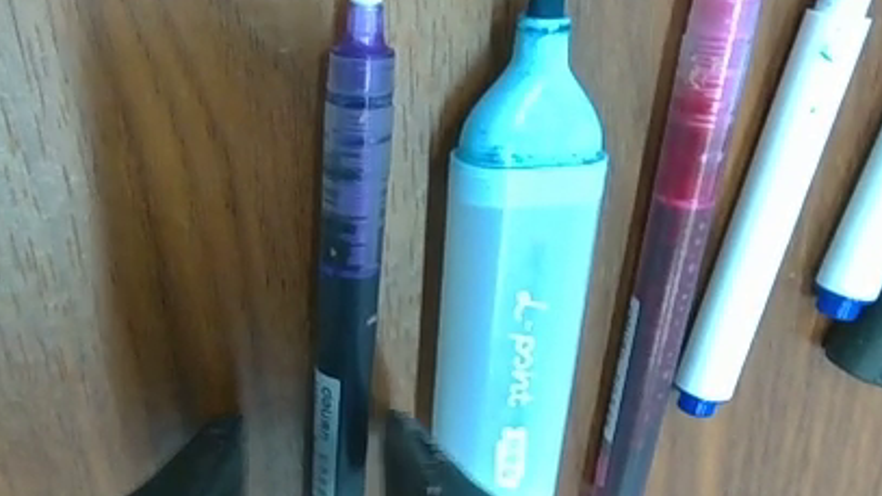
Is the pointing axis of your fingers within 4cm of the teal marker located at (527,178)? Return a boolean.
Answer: false
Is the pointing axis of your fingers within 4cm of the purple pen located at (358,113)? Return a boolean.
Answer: false
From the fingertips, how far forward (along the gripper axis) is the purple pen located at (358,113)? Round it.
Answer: about 2cm
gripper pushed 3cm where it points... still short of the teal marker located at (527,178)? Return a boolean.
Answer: false
